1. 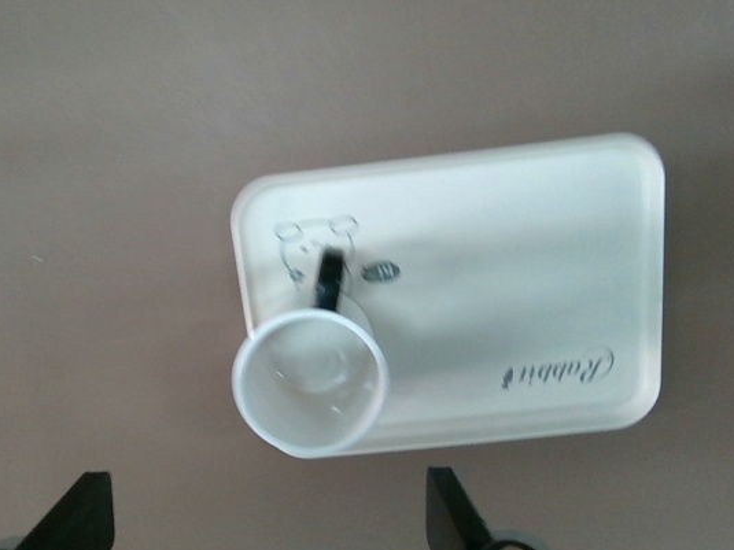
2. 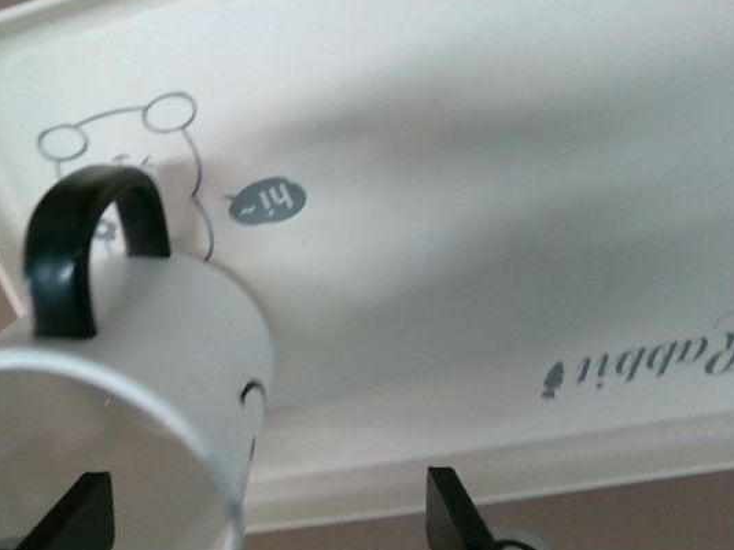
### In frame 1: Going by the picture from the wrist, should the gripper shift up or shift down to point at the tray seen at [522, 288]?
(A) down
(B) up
B

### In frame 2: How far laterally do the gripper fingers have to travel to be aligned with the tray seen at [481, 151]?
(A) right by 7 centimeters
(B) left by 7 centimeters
A

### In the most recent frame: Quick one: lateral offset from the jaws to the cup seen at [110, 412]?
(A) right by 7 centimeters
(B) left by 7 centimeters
B

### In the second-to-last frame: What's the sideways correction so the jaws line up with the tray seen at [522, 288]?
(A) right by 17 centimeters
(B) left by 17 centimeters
A

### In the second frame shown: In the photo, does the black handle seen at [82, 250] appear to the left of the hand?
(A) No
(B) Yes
B

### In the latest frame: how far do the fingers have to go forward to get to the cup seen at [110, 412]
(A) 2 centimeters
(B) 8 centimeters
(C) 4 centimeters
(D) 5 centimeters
D

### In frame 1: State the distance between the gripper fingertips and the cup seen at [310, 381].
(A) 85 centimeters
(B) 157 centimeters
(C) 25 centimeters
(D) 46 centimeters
C

